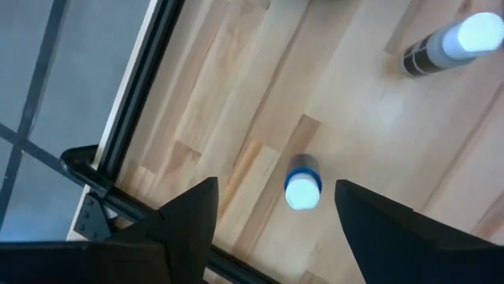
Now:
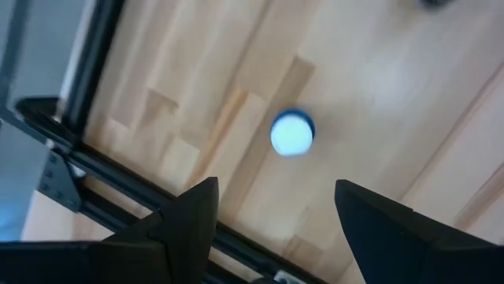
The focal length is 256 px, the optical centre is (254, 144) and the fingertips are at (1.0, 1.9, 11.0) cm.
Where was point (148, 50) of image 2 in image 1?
[176, 107]
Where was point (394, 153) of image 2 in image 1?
[394, 195]
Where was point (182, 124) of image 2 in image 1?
[204, 171]
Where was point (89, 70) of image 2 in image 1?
[126, 125]
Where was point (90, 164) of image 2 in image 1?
[121, 206]
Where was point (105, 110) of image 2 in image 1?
[137, 158]
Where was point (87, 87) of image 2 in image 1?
[122, 138]
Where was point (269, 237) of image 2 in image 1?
[283, 273]
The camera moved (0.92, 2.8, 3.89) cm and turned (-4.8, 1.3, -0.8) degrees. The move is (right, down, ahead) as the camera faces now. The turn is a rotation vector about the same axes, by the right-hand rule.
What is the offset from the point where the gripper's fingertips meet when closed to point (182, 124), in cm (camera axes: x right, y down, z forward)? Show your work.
In image 1: (204, 171)
Lens distortion: small
With the camera's turn undone = (204, 171) rotated by (4.8, -1.3, 0.8) degrees = (198, 149)
Parallax in y = 149 - 124 = 25 px
Pixels from centre = 149 - 144 = 5 px
Depth = (focal length · move down - pixels from centre · move ahead) / parallax = (256 · 2.8 - 5 · 3.89) / 25 = (716.8 - 19.45) / 25 = 697.35 / 25 = 27.9 cm
Right of the camera = (x - centre x) · depth / focal length = (182 - 254) · 27.9 / 256 = -7.8 cm
Down from the camera = (y - centre y) · depth / focal length = (124 - 144) · 27.9 / 256 = -2.2 cm
From the fingertips = (right, down, depth) - fingertips = (-7.8, -2.2, 27.9) - (1.0, 1.9, 11.0) = (-8.8, -4.1, 16.9) cm
Between the fingers? no
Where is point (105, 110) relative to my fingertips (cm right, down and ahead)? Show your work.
In image 1: (137, 158)
Lens distortion: small
With the camera's turn undone = (137, 158) rotated by (4.8, -1.3, 0.8) degrees = (130, 135)
Parallax in x = 130 - 105 = 25 px
Pixels from centre = 130 - 254 = -124 px
Depth = (focal length · move right - pixels from centre · move ahead) / parallax = (256 · 0.92 - (-124) · 3.89) / 25 = (235.52 - (-482.36)) / 25 = 717.88 / 25 = 28.7 cm
Right of the camera = (x - centre x) · depth / focal length = (105 - 254) · 28.7 / 256 = -16.7 cm
Down from the camera = (y - centre y) · depth / focal length = (110 - 144) · 28.7 / 256 = -3.8 cm
From the fingertips = (right, down, depth) - fingertips = (-16.7, -3.8, 28.7) - (1.0, 1.9, 11.0) = (-17.7, -5.7, 17.7) cm
Between the fingers? no
